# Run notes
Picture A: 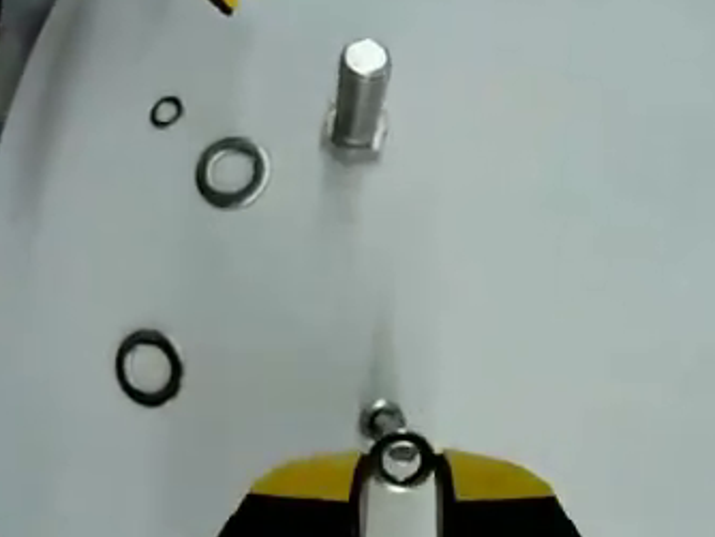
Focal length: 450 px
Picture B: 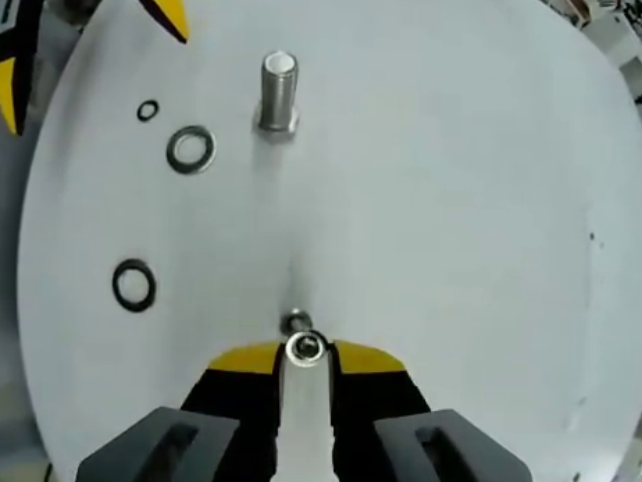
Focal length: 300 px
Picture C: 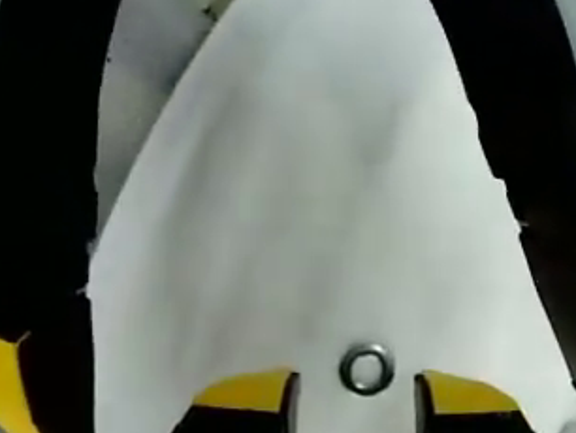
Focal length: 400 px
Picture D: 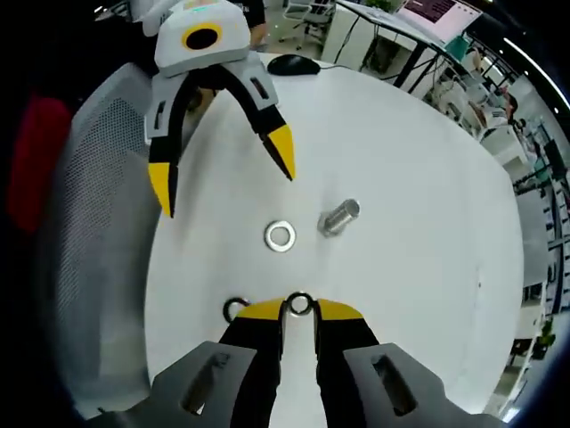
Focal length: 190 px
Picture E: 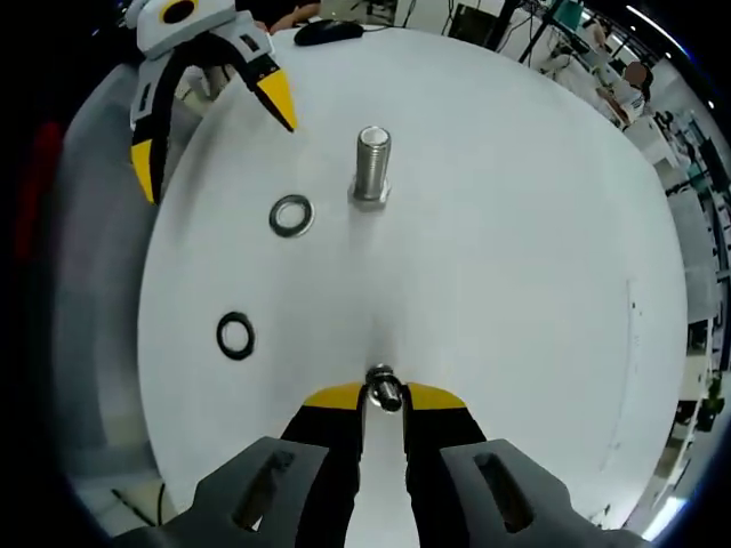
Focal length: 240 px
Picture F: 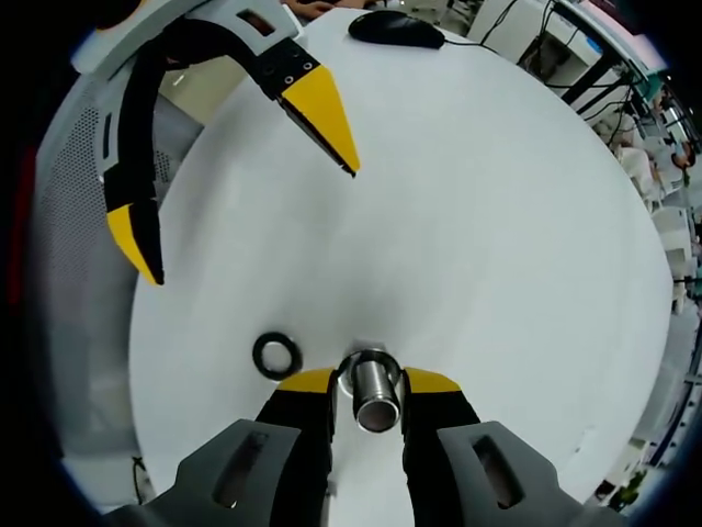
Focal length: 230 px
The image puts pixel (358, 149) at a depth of 6 in.
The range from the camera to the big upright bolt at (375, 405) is 3 in.
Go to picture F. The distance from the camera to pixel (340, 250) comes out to 6 in.
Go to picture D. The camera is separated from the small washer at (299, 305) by 8 in.
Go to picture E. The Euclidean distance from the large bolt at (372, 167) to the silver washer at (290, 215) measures 3 in.
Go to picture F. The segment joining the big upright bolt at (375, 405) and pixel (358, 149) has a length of 6 in.
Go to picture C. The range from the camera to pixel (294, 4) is 7 in.
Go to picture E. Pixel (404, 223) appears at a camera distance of 7 in.
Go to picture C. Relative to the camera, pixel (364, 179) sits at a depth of 6 in.
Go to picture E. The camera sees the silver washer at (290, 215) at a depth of 7 in.
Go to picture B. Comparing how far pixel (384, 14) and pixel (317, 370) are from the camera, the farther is pixel (384, 14).
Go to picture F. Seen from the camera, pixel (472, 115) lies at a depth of 6 in.
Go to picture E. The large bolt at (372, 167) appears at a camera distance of 5 in.
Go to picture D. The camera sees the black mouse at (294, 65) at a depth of 11 in.
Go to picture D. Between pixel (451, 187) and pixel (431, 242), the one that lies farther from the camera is pixel (451, 187).
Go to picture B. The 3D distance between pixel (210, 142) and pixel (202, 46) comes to 4 in.
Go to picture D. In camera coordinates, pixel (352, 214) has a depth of 6 in.
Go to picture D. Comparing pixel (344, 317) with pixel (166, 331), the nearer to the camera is pixel (344, 317).
